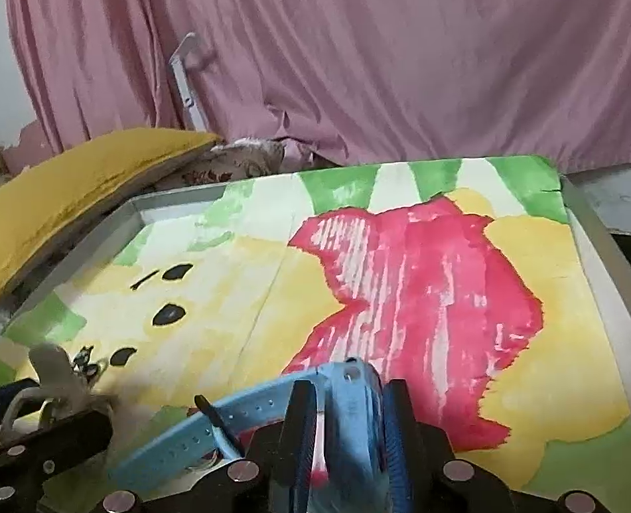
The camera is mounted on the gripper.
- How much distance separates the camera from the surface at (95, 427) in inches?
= 5.4
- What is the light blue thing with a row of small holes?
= It is a strap that looks like a watch band.
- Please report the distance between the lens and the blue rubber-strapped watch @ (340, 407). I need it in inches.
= 4.4
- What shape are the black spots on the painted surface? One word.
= Oval
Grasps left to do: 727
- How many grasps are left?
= 727 grasps
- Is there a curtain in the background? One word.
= Yes
